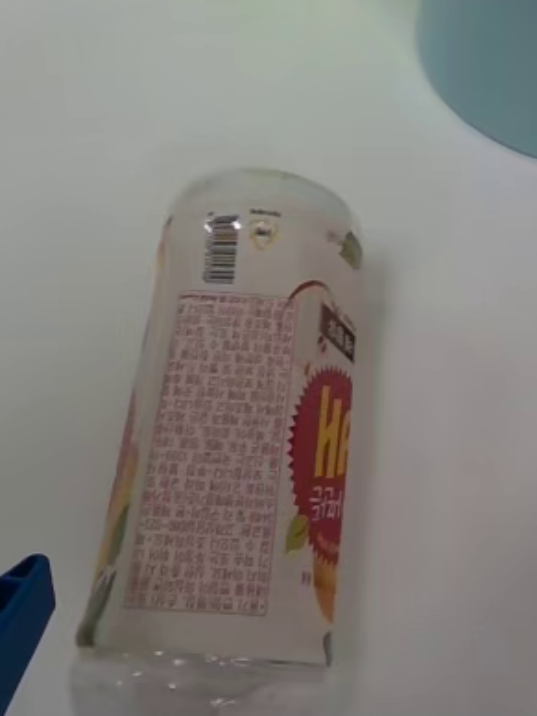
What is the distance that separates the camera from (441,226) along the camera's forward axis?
290mm

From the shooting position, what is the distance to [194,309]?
207 millimetres

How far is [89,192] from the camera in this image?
0.308m

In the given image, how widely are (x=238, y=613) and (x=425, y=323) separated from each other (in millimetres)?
141

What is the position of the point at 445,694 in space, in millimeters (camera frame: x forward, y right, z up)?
(219, 55, -104)

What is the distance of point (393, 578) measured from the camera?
235 millimetres

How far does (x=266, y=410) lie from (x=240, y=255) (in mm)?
48

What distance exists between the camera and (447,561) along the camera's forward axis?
23.6 centimetres

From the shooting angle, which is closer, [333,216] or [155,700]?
[155,700]

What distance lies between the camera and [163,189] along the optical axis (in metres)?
0.307

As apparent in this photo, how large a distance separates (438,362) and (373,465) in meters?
0.047

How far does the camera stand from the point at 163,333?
0.211m

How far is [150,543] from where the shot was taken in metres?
0.180

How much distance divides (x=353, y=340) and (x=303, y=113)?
136mm

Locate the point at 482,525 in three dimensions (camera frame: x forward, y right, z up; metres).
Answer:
(0.240, 0.072, -0.056)

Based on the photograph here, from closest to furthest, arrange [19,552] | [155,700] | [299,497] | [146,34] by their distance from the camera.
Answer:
[155,700] → [299,497] → [19,552] → [146,34]

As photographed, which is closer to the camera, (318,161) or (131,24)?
(318,161)

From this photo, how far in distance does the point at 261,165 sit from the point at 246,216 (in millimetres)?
102

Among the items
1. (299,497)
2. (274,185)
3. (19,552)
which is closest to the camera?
(299,497)

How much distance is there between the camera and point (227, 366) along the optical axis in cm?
19.9

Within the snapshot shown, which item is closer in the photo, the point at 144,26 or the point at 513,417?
the point at 513,417

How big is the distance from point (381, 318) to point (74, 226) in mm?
130

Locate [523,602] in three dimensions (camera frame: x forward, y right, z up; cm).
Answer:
(22.9, 8.2, -7.9)
